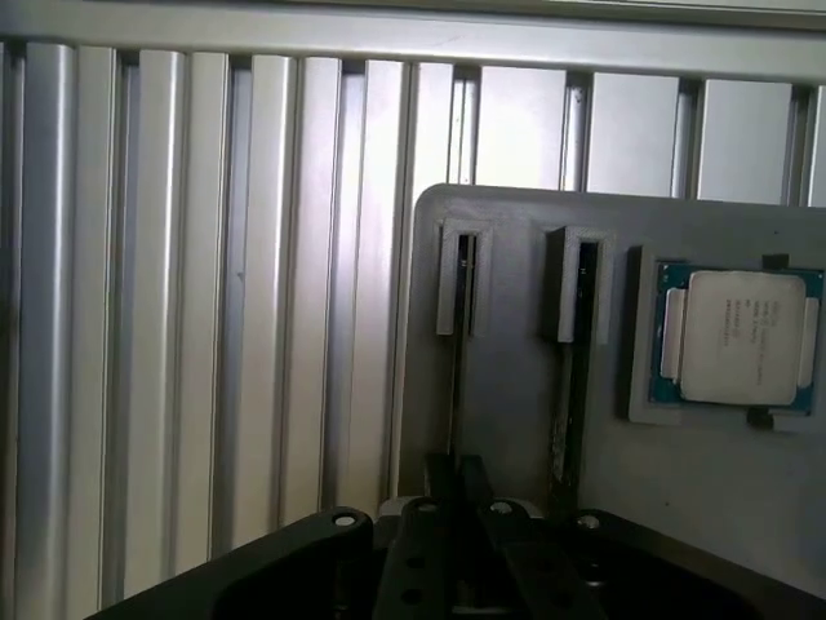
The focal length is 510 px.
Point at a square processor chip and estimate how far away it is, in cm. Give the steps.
Location: (736, 335)
Edge pixels: (656, 331), (815, 341)
Apparent span = sqrt((815 - 656)^2 + (341 - 331)^2) = 159 px
Physical span ≈ 5.0 cm
Depth = focal length * physical span / apparent span = 510 * 5.0 / 159 = 16.0 cm
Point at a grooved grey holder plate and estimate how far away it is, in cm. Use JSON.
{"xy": [736, 490], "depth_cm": 17.2}
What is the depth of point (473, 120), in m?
0.180
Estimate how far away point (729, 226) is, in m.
0.168
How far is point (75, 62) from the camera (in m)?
0.180
